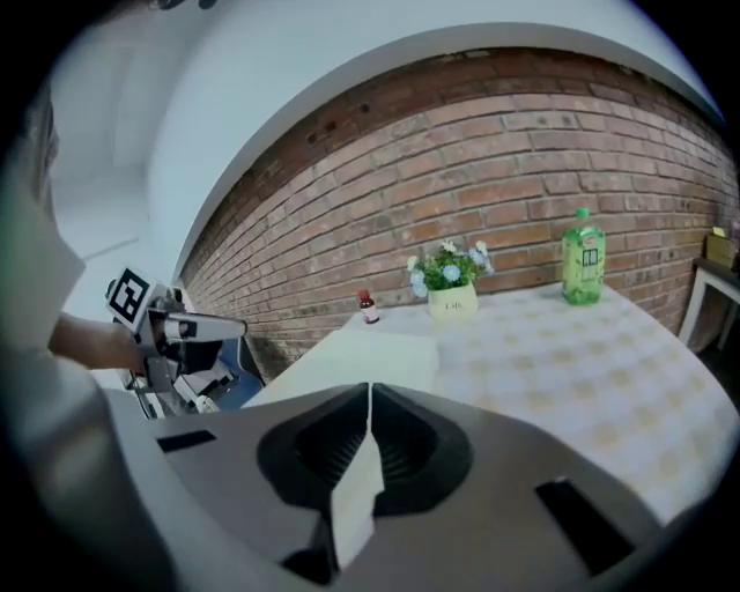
**For this image, is the camera closer to the point at (386,353) or not, when compared with the point at (483,227)?**
Yes

**For this image, is the camera closer to the point at (323,268) or not, when compared with the point at (271,362)?**
Yes

**For this image, is the camera closer to the point at (289,273) or not, when compared with the point at (501,154)?**
No

**how far between the point at (289,273) and the point at (334,295)
Measure in m.**
That's roughly 0.23 meters.

**How far does the camera sit from the point at (334,295)? Measure in m.**
It's roughly 0.64 meters from the lens.

**If I drew a straight line from the point at (323,268) to the point at (483,227), how long would it be? Measure in m.**
Around 0.52 meters, point to point.

**Determine the distance from the point at (271,362) to the point at (386,353). Measure in m.**
I'd say 1.17 meters.

